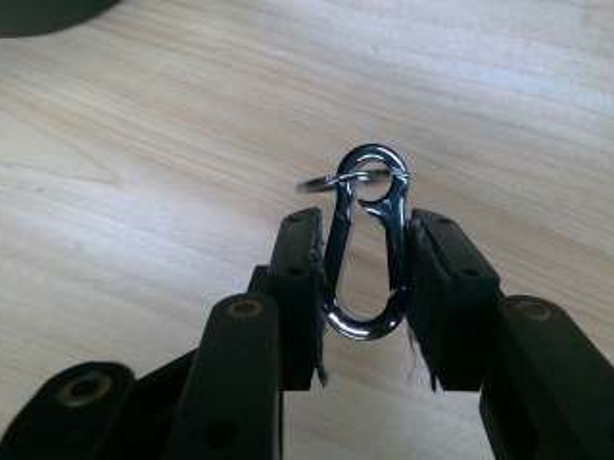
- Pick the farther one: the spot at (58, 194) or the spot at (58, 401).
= spot at (58, 194)
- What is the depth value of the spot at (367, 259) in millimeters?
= 151
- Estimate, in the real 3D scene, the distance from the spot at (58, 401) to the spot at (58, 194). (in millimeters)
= 125
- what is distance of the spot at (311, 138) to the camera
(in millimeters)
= 148
